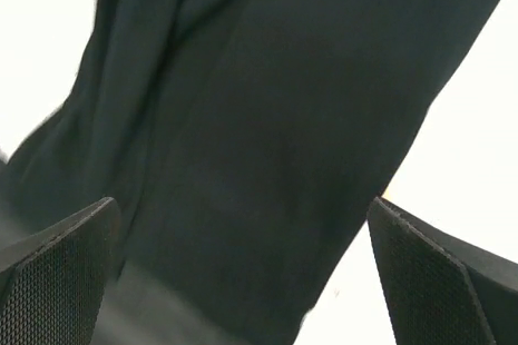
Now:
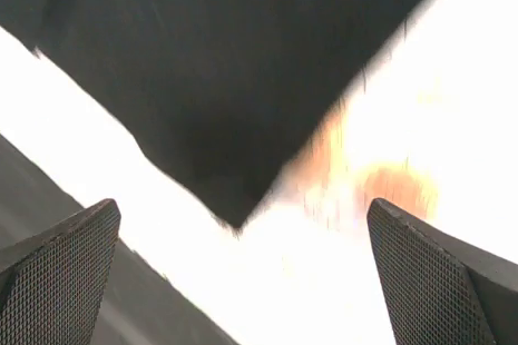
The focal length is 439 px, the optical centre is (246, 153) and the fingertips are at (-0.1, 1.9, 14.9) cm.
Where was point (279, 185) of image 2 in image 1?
[302, 208]
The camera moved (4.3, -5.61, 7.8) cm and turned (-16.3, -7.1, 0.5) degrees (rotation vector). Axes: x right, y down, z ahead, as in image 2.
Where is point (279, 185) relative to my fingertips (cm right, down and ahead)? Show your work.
In image 1: (302, 208)
Lens distortion: small
Corrected for the turn = (302, 208) rotated by (16.3, 7.1, -0.5) degrees = (359, 81)
Shift in y = 81 - 185 = -104 px
Pixels from centre = 81 - 153 = -72 px
Depth = (focal length · move down - pixels from centre · move ahead) / shift = (439 · (-5.61) - (-72) · 7.8) / (-104) = (-2462.79 - (-561.6)) / (-104) = -1901.19 / (-104) = 18.3 cm
Right of the camera = (x - centre x) · depth / focal length = (279 - 246) · 18.3 / 439 = 1.4 cm
Down from the camera = (y - centre y) · depth / focal length = (185 - 153) · 18.3 / 439 = 1.3 cm
From the fingertips = (right, down, depth) - fingertips = (1.4, 1.3, 18.3) - (-0.1, 1.9, 14.9) = (1.5, -0.6, 3.4) cm
Is that point where the fingertips would close? no
